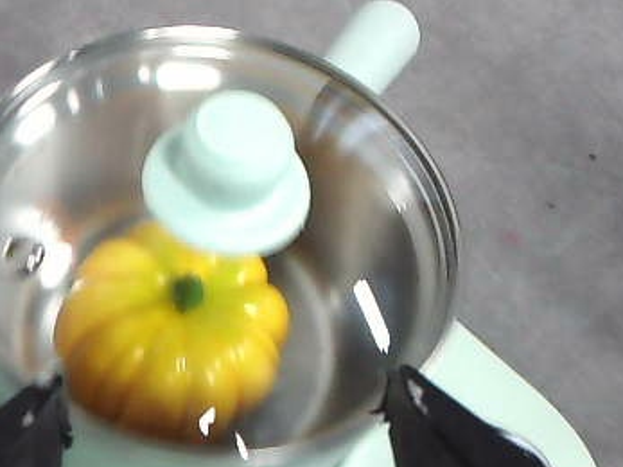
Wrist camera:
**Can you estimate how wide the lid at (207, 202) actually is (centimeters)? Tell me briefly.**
The breadth of the lid at (207, 202) is about 4.4 cm.

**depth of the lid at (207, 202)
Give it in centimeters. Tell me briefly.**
From the lens, the lid at (207, 202) is about 23.1 cm away.

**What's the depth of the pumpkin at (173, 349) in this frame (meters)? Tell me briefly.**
The pumpkin at (173, 349) has a depth from the camera of 0.267 m.

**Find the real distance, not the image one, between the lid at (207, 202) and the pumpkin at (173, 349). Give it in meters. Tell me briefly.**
The lid at (207, 202) and the pumpkin at (173, 349) are 0.062 m apart.

